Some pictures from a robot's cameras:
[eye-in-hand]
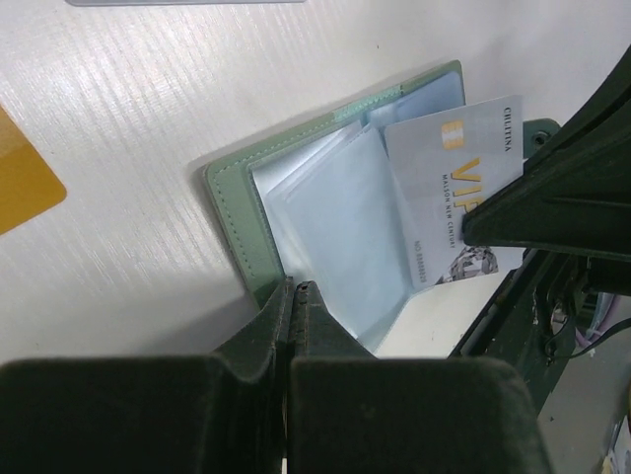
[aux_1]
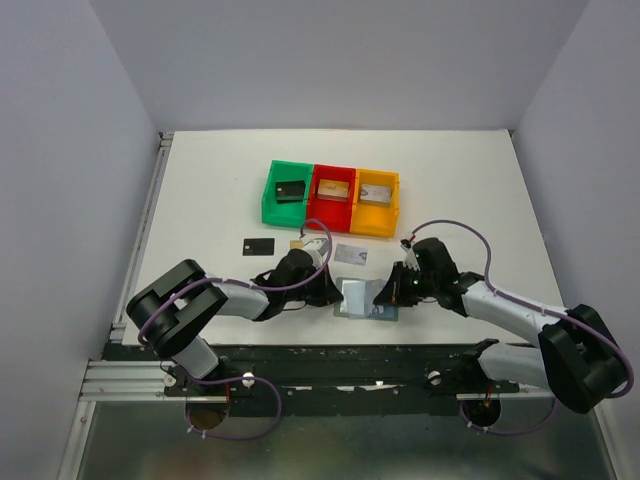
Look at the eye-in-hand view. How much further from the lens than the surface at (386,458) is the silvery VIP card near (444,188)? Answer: Roughly 14.3 cm
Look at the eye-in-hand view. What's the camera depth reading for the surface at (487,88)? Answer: Roughly 24.0 cm
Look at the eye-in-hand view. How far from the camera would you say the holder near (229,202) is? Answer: Roughly 13.2 cm
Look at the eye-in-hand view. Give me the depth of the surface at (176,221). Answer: Roughly 12.5 cm
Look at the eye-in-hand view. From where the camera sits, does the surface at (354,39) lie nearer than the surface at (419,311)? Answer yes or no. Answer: Yes
